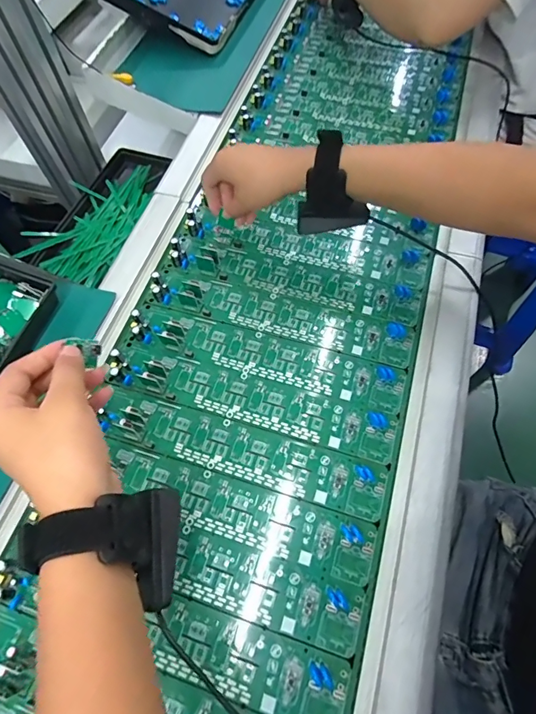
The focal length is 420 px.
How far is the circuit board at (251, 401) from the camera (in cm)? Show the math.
Edges: (106, 358), (395, 444)
Actual size: about 28.8 cm
Size in pixels = sqrt((395 - 106)^2 + (444 - 358)^2) = 302 px
Distance from the camera = focal length * actual size / size in pixels = 420 * 28.8 / 302 = 40.1 cm
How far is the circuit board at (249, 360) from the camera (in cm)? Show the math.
Edges: (130, 324), (403, 392)
Actual size: about 27.8 cm
Size in pixels = sqrt((403 - 130)^2 + (392 - 324)^2) = 281 px
Distance from the camera = focal length * actual size / size in pixels = 420 * 27.8 / 281 = 41.6 cm
